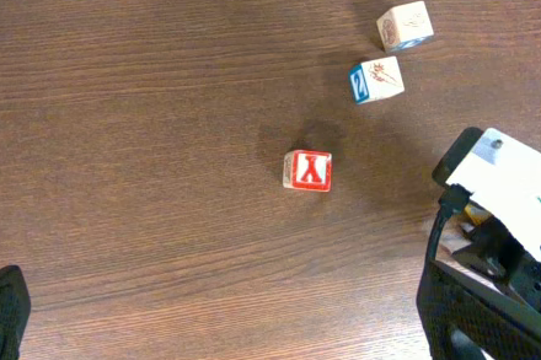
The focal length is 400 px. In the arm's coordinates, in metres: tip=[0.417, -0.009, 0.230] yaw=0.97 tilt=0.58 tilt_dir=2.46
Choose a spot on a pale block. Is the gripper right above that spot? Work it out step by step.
Pale block: at (376, 80)
Spot straight below the gripper: (207, 220)
Gap right in the image ≈ 0.134 m
Gap up in the image ≈ 0.115 m
Image right, in the arm's axes = (cos(yaw), sin(yaw)) = (cos(0.97), sin(0.97)) = (0.565, 0.825)
Image up, in the arm's axes = (-sin(yaw), cos(yaw)) = (-0.825, 0.565)
Move = gap right × image right + gap up × image up = 0.134 × (0.565, 0.825) + 0.115 × (-0.825, 0.565) = (-0.019, 0.176) m
Goal = tip + move = (0.417, -0.009) + (-0.019, 0.176) = (0.398, 0.167) m
Length of the move = √((-0.019)² + 0.176²) = 0.177 m
Lined up (within 0.02 m)? 0.177 ≥ 0.02, so no
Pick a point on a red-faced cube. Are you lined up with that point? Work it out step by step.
Red-faced cube: at (308, 164)
Spot straight below the gripper: (207, 220)
Gap right in the image ≈ 0.077 m
Gap up in the image ≈ 0.047 m
Image right, in the arm's axes = (cos(yaw), sin(yaw)) = (cos(0.97), sin(0.97)) = (0.565, 0.825)
Image up, in the arm's axes = (-sin(yaw), cos(yaw)) = (-0.825, 0.565)
Move = gap right × image right + gap up × image up = 0.077 × (0.565, 0.825) + 0.047 × (-0.825, 0.565) = (0.005, 0.090) m
Goal = tip + move = (0.417, -0.009) + (0.005, 0.090) = (0.422, 0.081) m
Length of the move = √(0.005² + 0.090²) = 0.090 m
Lined up (within 0.02 m)? 0.090 ≥ 0.02, so no
